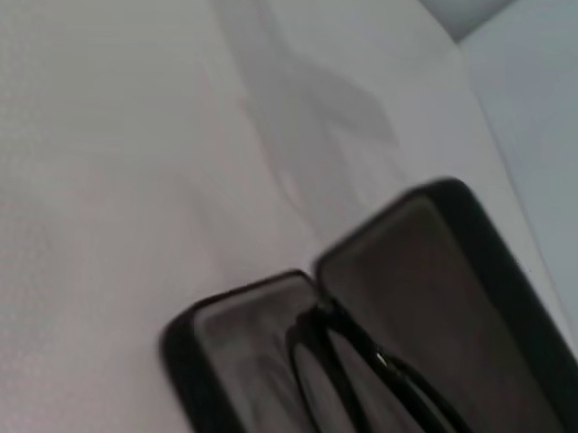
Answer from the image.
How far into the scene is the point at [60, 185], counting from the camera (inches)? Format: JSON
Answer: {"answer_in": 7.0}
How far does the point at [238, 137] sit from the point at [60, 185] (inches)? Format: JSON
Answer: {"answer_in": 3.9}
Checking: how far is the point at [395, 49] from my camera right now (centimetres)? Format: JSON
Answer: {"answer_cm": 49.3}
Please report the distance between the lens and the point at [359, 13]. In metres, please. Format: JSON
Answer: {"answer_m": 0.469}
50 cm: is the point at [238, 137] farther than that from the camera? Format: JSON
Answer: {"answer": false}
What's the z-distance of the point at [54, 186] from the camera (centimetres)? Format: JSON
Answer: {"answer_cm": 17.7}
